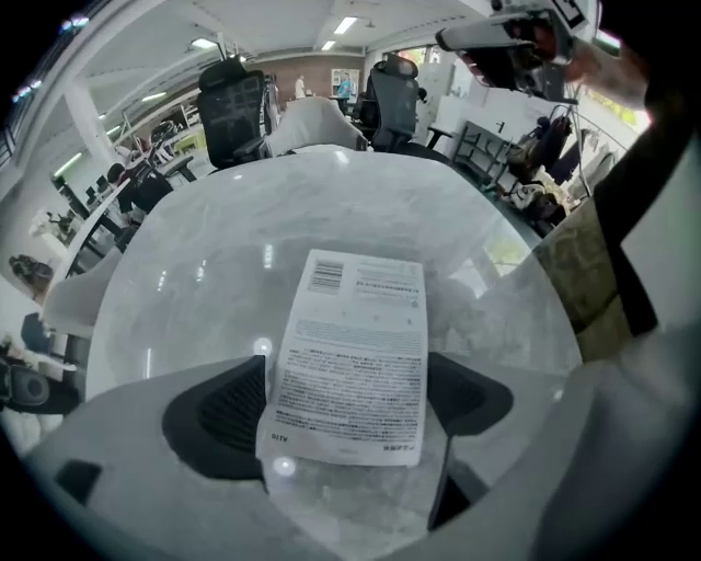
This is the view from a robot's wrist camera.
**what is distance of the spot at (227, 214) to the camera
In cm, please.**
18.4 cm

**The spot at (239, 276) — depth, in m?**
0.139 m

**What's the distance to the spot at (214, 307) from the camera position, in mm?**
121 mm

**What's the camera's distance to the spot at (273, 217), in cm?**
18.1 cm

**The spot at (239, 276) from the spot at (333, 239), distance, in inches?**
3.9 in

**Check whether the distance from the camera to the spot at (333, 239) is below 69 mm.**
No

